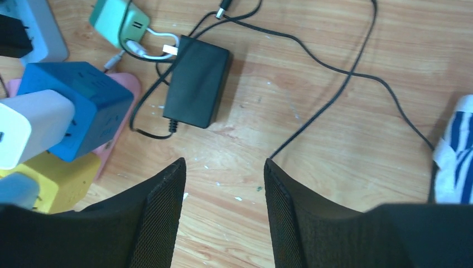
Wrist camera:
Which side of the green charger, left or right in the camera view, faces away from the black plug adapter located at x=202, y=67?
Left.
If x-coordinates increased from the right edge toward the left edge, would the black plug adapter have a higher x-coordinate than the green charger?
No.
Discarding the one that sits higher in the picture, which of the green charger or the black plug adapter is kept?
The black plug adapter.
